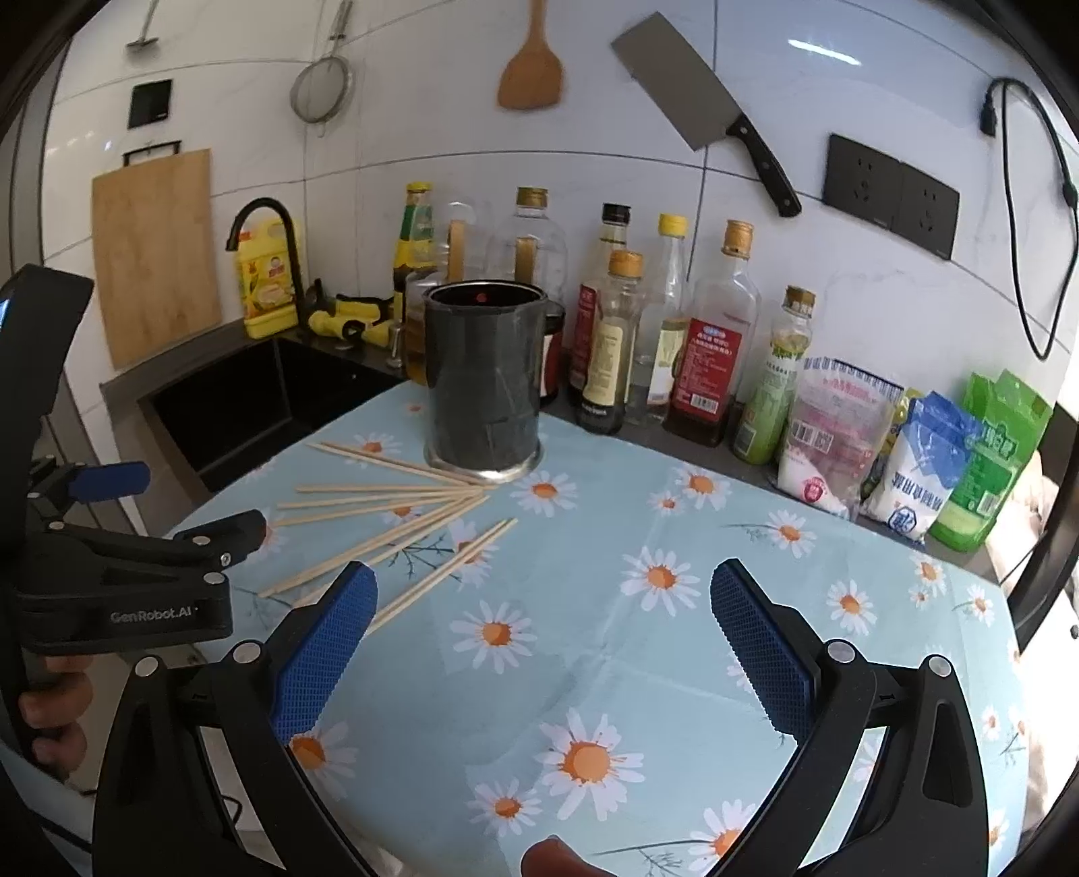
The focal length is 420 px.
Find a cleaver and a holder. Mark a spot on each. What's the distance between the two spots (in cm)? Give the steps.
Cleaver: pixel (701, 121), depth ~ 32.8 cm
Holder: pixel (483, 384), depth ~ 33.2 cm
Difference across the image ~ 38.4 cm
Depth difference = 33.2 - 32.8 = 0.4 cm
Distance = sqrt(difference across the image**2 + depth difference**2) = sqrt(38.4**2 + 0.4**2) = 38.4 cm
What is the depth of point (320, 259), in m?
0.742
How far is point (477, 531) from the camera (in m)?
0.331
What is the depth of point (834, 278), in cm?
34.6
